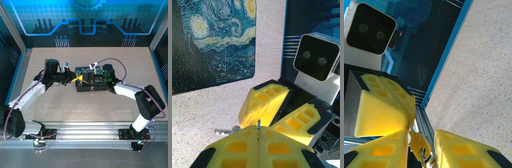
Question: How much distance separates the camera from the small brass padlock located at [418, 142], in mm? No need to be exact. Tell me briefly.
Answer: About 86 millimeters.

Question: Camera-to-spot at [489, 106] range, in mm? No need to be exact. Tell me briefly.
Answer: Close to 311 millimeters.

Question: farther from camera: the spot at [485, 153] than the spot at [430, 84]? Write 1 for yes and 0 for no.
Answer: 0

